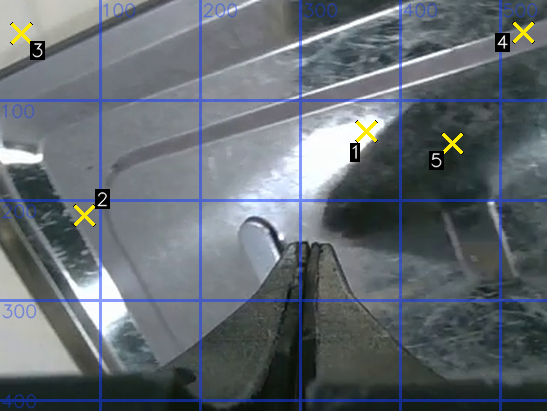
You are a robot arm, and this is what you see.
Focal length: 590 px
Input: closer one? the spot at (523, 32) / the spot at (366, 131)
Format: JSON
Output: {"result": "spot at (523, 32)"}
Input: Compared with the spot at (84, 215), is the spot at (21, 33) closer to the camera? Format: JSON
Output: {"result": true}
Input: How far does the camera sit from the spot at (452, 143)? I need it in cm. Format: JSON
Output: {"result_cm": 13.1}
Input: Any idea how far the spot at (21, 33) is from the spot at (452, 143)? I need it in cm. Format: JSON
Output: {"result_cm": 12.8}
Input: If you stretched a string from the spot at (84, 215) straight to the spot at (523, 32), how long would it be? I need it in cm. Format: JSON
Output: {"result_cm": 15.0}
